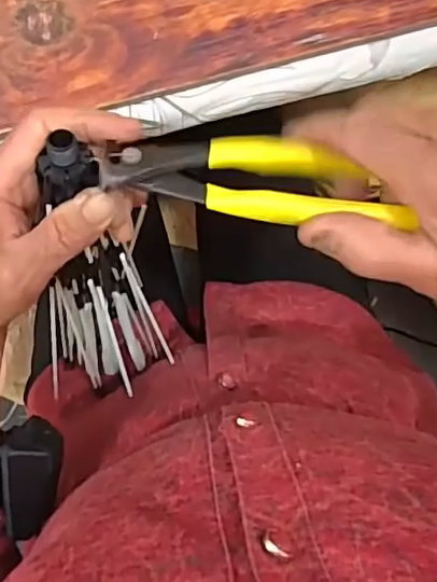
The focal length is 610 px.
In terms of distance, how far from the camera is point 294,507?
249 millimetres

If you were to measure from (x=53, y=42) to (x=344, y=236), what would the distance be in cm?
21.4

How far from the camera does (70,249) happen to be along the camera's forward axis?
275mm

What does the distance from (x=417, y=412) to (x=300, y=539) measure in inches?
11.26

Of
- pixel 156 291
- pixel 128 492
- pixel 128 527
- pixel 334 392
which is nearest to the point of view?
pixel 128 527

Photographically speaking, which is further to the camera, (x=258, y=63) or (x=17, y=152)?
(x=258, y=63)

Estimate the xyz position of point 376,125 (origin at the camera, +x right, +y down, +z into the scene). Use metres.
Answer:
(0.067, -0.071, 0.258)

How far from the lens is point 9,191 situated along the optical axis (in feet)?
0.881

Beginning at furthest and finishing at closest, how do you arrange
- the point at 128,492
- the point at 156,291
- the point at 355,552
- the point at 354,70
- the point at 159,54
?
the point at 156,291, the point at 354,70, the point at 159,54, the point at 128,492, the point at 355,552

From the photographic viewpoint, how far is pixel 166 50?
34.8cm

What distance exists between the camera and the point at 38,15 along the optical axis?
340 millimetres

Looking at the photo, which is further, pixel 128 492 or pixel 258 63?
pixel 258 63

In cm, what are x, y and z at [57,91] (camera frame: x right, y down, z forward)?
(-9.6, -12.0, 34.5)

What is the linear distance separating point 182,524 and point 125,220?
0.141 meters

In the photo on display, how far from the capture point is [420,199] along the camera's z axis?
9.75 inches

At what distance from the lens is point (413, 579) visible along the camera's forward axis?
22.0 centimetres

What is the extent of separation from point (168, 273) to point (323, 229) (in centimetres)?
40.5

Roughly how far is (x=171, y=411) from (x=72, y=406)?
0.147 metres

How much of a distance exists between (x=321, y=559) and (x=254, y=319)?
0.360 meters

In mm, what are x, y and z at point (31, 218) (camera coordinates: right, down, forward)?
(-92, -36, 288)

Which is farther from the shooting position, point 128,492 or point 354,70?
point 354,70

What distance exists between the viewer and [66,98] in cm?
34.7

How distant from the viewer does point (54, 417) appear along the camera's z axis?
530mm
